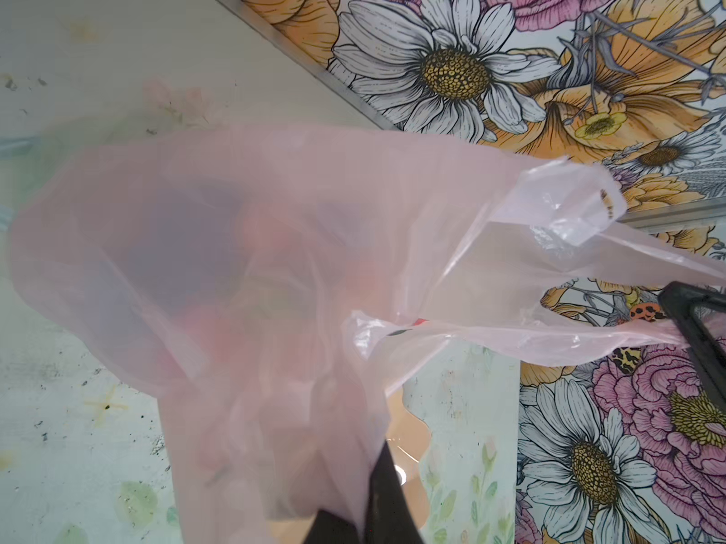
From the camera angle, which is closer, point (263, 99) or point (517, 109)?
point (263, 99)

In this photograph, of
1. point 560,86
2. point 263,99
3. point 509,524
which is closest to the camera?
point 263,99

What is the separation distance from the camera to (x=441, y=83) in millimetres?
461

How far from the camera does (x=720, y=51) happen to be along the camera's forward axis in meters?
0.357

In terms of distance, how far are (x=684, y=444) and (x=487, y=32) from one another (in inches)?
29.97

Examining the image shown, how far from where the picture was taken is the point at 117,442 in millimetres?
281

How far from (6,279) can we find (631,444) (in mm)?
976

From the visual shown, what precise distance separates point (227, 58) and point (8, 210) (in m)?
0.260

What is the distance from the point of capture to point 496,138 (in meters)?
0.550

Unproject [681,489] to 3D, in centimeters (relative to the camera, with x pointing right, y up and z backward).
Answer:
(58.4, -37.1, -57.2)

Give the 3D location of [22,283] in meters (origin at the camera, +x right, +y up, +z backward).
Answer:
(-0.275, -0.008, -0.248)

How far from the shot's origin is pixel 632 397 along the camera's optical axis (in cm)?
65.0

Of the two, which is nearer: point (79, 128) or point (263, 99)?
point (79, 128)

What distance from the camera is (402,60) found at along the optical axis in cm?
43.7

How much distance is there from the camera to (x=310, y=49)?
44.7 centimetres

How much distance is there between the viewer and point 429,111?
517mm

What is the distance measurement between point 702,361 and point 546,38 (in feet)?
1.236

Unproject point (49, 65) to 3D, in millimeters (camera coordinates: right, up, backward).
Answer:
(-278, 172, -266)

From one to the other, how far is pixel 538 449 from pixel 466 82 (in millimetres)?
786

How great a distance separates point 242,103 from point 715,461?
0.940m

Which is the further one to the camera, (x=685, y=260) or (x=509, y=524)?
(x=509, y=524)

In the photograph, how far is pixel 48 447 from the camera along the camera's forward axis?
25.4 cm

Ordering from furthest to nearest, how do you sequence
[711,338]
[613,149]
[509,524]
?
[509,524] > [613,149] > [711,338]
